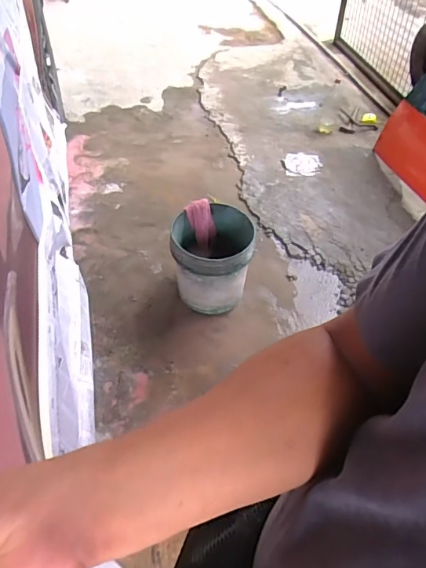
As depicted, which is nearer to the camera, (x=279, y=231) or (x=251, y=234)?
(x=251, y=234)

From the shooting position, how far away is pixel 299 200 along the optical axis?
7.905ft

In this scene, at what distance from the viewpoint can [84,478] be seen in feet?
0.866

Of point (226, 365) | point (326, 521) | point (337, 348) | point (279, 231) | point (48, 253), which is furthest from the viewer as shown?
point (279, 231)

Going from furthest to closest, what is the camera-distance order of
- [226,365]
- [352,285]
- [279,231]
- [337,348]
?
[279,231] > [352,285] > [226,365] > [337,348]

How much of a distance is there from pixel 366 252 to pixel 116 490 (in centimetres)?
207.9

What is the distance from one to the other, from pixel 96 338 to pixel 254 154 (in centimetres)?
154.3

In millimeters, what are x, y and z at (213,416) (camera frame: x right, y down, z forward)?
(0, 86, 307)

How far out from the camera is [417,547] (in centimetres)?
25.0

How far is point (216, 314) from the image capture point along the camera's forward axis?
183.6 centimetres

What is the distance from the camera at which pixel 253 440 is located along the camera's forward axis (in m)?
0.299

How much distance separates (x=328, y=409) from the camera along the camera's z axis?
1.044 ft

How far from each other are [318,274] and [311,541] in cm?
178.8

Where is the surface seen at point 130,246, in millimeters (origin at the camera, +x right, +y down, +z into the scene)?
(-385, -176, 2119)

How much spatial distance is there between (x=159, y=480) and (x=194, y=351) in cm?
145.8

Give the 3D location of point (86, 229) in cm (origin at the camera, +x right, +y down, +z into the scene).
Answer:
(-60.7, -26.4, 217.7)

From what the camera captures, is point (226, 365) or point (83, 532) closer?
point (83, 532)

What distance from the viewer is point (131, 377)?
5.264 feet

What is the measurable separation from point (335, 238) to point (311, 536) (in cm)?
201.8

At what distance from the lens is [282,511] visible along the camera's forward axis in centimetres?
33.4

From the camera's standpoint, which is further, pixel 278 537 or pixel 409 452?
pixel 278 537

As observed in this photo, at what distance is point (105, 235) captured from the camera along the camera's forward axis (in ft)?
7.059

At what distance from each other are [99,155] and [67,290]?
1521 millimetres
